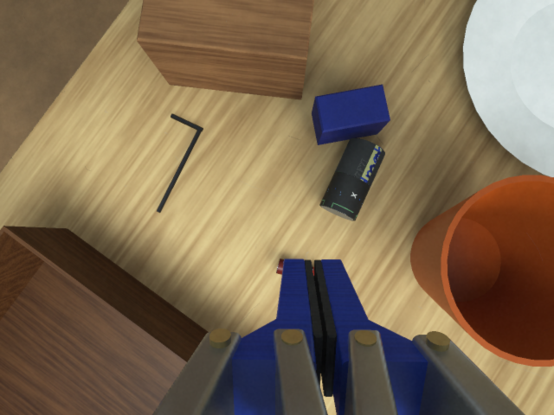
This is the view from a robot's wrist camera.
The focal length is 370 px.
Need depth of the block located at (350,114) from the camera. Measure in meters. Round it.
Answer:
I'd say 0.23 m.
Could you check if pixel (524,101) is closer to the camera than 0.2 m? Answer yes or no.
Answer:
no
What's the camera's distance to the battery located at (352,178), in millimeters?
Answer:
About 235 mm from the camera.
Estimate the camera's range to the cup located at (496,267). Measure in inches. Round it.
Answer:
Maybe 10 in.
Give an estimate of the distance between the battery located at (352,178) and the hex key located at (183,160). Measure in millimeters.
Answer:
Approximately 119 mm.
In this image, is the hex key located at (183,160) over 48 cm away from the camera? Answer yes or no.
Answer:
no
